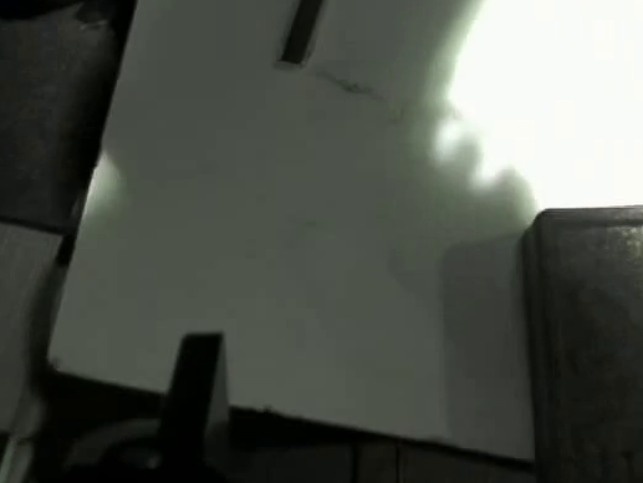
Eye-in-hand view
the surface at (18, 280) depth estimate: 145.8 cm
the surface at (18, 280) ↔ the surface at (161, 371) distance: 119.5 cm
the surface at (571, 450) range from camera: 28.4 cm
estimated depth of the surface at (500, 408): 31.9 cm
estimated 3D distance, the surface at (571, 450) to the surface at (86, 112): 27.5 cm
